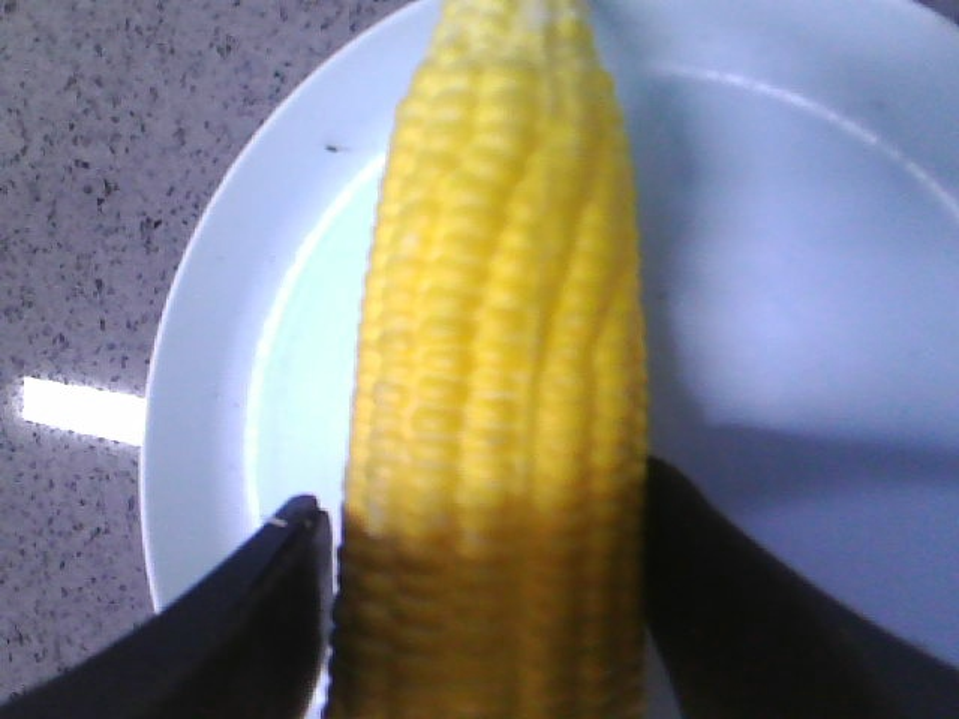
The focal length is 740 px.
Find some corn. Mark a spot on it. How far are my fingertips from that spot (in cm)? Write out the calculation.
Where the fingertips would meet: pixel (493, 544), depth ≈ 11.7 cm
Corn: pixel (487, 605), depth ≈ 9.7 cm
Ahead = object depth - fingertip depth = 9.7 - 11.7 = -2.0 cm
Right of the fingertips ≈ -0.1 cm
Down from the fingertips ≈ 0.2 cm
Total distance = √(ahead² + right² + down²) = √((-2.0)² + (-0.1)² + 0.2²) = 2.0 cm
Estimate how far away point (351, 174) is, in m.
0.158
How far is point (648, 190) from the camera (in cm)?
13.6
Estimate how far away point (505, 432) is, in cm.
9.8
